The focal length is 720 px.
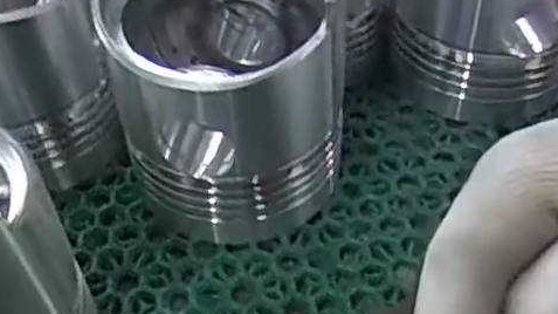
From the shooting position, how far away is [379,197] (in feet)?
0.96

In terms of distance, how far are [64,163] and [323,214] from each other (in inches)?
4.32

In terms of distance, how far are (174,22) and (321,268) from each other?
0.365 ft

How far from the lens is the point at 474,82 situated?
0.981 ft

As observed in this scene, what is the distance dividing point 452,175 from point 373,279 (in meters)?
0.06

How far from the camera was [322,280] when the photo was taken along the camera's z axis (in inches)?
10.47

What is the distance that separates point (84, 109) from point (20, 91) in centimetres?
2.7

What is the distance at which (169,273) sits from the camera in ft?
0.89

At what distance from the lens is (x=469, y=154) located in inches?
12.00

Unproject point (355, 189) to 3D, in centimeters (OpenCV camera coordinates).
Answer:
(3.1, 1.3, 29.5)

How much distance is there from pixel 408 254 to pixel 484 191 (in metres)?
0.08

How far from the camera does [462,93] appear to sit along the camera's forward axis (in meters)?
0.30

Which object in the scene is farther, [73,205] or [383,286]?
[73,205]

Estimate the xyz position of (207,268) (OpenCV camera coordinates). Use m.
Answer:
(-0.026, 0.041, 0.270)

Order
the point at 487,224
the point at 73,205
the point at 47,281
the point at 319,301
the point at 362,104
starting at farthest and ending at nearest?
the point at 362,104 → the point at 73,205 → the point at 319,301 → the point at 47,281 → the point at 487,224

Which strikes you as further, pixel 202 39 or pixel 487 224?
pixel 202 39

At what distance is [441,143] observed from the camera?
1.016 ft

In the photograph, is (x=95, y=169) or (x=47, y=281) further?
(x=95, y=169)

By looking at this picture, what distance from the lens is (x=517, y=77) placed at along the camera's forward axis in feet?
0.97

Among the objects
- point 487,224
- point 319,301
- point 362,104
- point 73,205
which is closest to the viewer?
point 487,224

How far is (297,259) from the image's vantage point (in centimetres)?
27.4

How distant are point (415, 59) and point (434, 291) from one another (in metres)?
0.15

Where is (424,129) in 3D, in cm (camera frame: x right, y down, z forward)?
(6.4, -1.2, 31.6)
